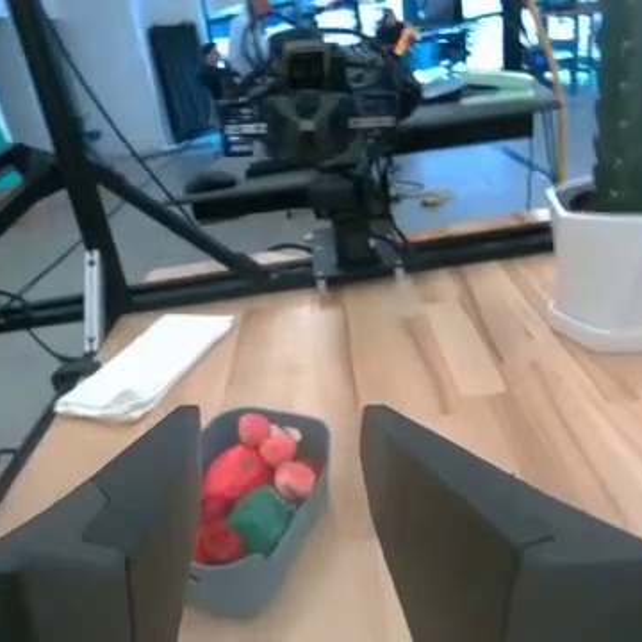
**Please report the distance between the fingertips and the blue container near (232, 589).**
293 mm

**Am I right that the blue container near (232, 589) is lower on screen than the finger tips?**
yes

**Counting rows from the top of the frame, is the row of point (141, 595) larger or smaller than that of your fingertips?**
larger

